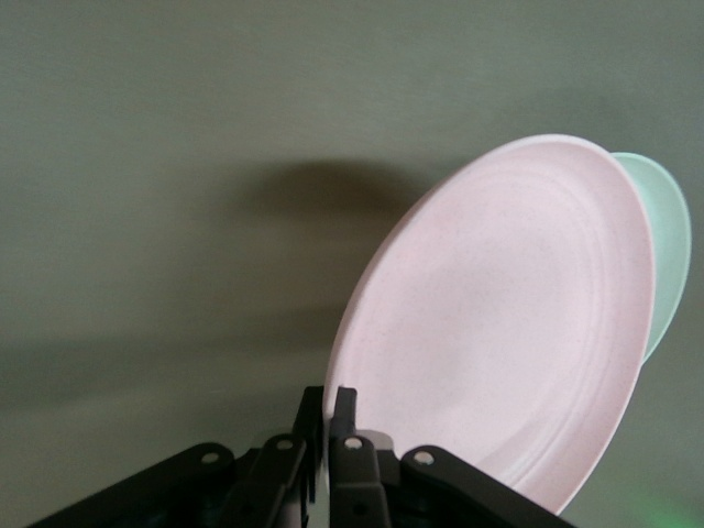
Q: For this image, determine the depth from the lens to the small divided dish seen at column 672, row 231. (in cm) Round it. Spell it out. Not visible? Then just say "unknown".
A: unknown
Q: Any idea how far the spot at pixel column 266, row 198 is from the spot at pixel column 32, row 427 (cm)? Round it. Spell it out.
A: sixteen centimetres
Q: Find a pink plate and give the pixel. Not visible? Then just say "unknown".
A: column 505, row 320
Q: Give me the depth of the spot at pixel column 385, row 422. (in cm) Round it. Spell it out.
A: eighteen centimetres
